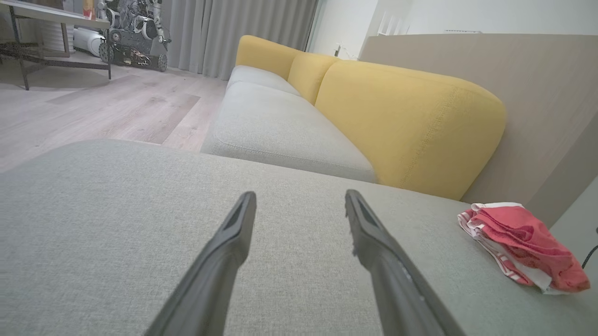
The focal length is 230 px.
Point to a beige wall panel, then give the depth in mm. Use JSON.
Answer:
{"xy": [537, 93], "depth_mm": 657}

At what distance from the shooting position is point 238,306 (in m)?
0.202

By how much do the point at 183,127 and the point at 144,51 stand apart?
2047 mm

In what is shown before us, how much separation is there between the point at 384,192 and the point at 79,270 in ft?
1.662

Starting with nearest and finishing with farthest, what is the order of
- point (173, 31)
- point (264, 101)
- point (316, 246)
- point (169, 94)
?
point (316, 246) → point (264, 101) → point (169, 94) → point (173, 31)

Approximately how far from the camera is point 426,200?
0.540 meters

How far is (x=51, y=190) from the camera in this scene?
0.261 metres

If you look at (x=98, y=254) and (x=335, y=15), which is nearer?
(x=98, y=254)

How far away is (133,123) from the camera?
131.0 centimetres

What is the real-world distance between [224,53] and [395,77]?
3219 millimetres

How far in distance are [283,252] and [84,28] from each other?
11.979 feet

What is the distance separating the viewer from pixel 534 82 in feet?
2.185

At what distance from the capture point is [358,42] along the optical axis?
6.029 ft

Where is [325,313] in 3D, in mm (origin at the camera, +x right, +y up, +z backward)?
(26, -132, -220)

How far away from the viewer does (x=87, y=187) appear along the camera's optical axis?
0.915 ft

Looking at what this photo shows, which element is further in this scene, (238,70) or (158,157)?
(238,70)

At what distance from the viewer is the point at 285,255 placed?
0.265 m

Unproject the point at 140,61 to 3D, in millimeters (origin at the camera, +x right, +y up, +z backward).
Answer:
(-1873, 1389, -2627)
